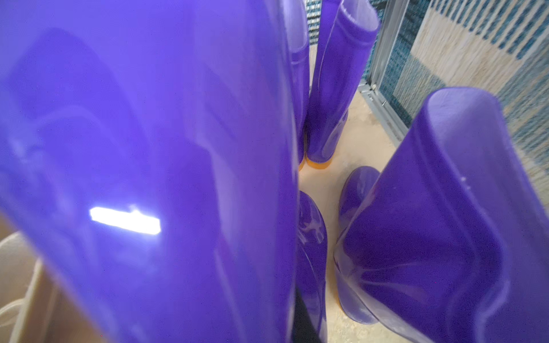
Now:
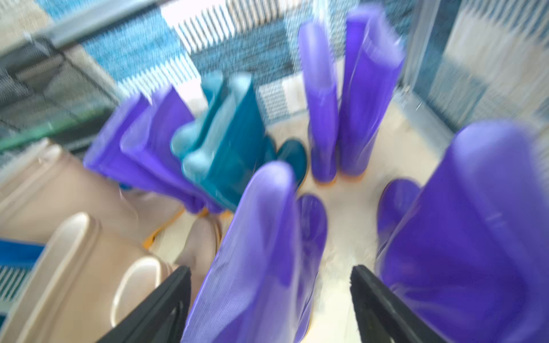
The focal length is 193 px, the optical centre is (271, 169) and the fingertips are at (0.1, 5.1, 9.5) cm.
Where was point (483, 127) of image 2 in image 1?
[453, 92]
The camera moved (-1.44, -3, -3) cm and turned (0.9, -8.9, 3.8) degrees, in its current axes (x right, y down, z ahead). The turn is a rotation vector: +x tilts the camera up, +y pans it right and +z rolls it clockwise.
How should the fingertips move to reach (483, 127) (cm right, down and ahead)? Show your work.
In image 1: (453, 92)
Lens distortion: small
Without the rotation = (453, 92) rotated by (-0.9, 8.9, -3.8) degrees = (511, 67)
Shift in y = 67 - 127 = -60 px
Pixels from centre = 67 - 169 = -102 px
Depth = (focal length * move down - pixels from centre * move ahead) / shift = (193 * (-3) - (-102) * (-3)) / (-60) = (-579 - 306) / (-60) = -885 / (-60) = 14.8 cm
Right of the camera = (x - centre x) * depth / focal length = (483 - 271) * 14.8 / 193 = 16.3 cm
Down from the camera = (y - centre y) * depth / focal length = (127 - 169) * 14.8 / 193 = -3.2 cm
Offset = (right, down, depth) - fingertips = (16.3, -3.2, 14.8) - (0.1, 5.1, 9.5) = (16.2, -8.3, 5.3) cm
Between the fingers? no
